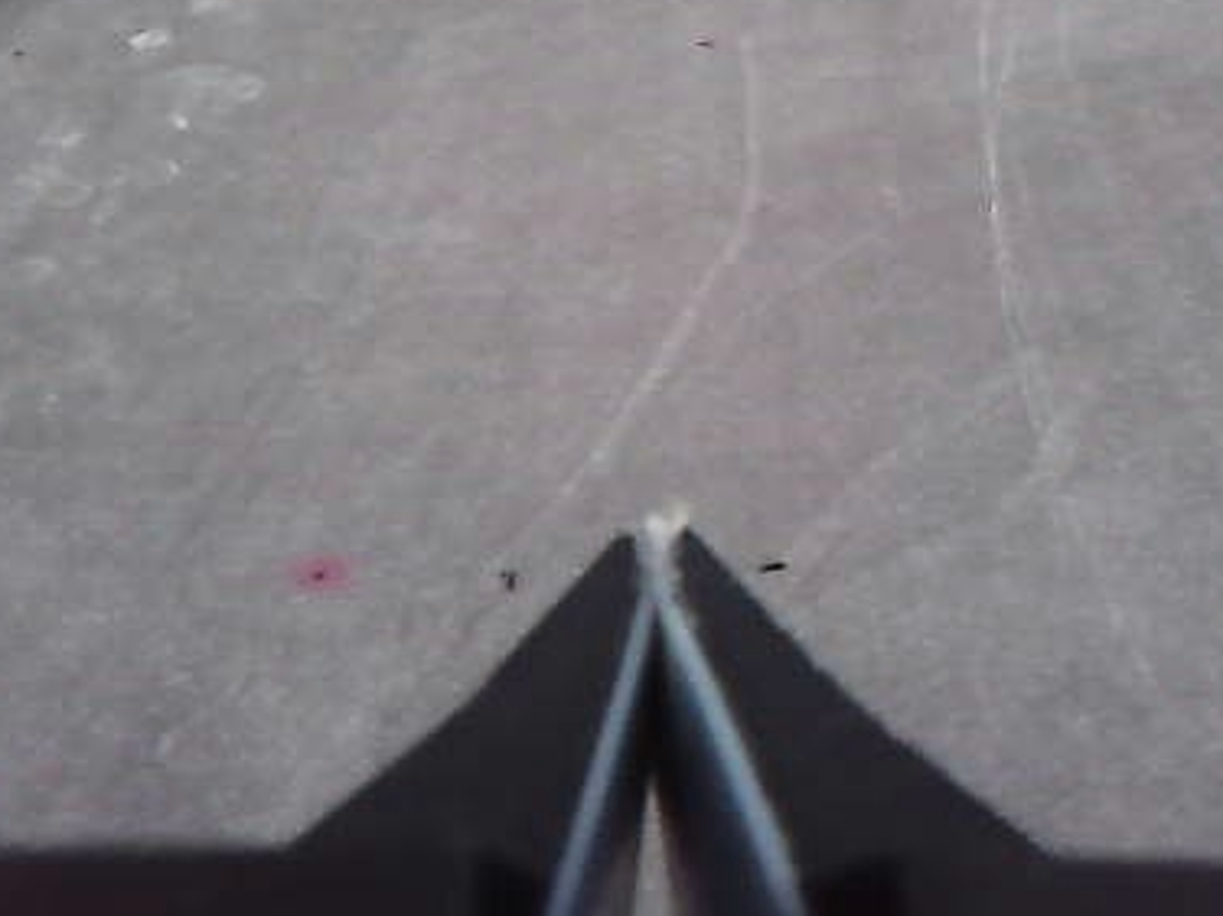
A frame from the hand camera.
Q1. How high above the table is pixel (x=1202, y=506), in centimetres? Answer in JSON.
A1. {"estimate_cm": 0.0}

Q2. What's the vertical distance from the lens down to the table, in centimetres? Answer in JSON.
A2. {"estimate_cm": 21.0}

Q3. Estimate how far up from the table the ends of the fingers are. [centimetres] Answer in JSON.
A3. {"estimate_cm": 11.3}

